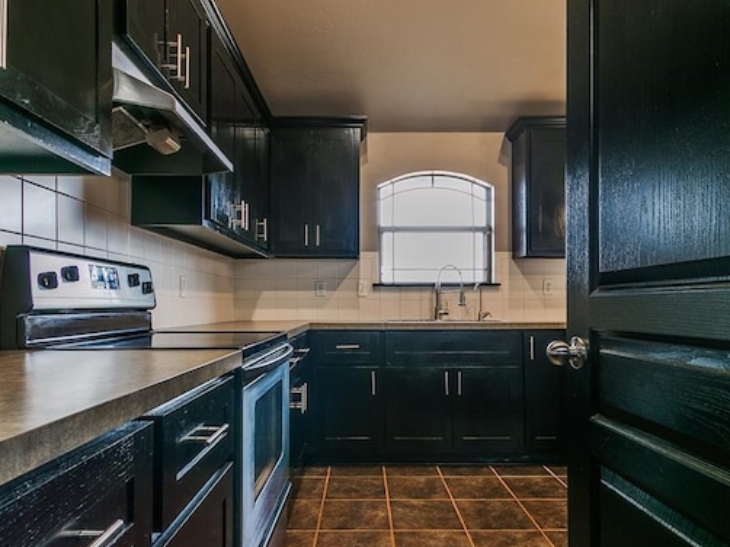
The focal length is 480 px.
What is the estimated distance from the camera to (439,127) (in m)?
3.55

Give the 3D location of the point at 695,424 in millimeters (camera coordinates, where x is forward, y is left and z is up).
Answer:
(615, -435, -198)

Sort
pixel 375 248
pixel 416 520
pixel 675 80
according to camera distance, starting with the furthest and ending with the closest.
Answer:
pixel 375 248, pixel 416 520, pixel 675 80

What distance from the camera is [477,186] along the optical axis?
12.1 ft

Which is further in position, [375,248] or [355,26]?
[375,248]

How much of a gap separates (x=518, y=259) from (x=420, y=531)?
2.12 m

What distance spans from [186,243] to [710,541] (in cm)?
251

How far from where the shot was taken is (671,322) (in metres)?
0.67

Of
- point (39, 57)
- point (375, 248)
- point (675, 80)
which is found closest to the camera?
point (675, 80)

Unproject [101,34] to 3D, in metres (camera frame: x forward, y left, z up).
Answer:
(1.14, 0.60, 0.55)

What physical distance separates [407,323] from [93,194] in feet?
6.19

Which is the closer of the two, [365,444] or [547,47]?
[547,47]

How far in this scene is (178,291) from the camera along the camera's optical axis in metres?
2.49

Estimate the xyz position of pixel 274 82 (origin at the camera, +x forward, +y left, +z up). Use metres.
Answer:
(2.91, 0.54, 1.13)

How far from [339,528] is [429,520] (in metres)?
0.43

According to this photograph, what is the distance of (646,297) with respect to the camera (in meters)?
0.74

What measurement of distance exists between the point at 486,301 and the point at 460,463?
1.18 metres

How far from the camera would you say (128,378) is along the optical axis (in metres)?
0.79

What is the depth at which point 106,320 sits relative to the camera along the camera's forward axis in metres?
1.63

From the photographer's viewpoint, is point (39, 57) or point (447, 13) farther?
point (447, 13)

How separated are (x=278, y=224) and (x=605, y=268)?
266cm

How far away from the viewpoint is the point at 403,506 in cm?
239

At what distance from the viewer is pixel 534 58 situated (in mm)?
2613
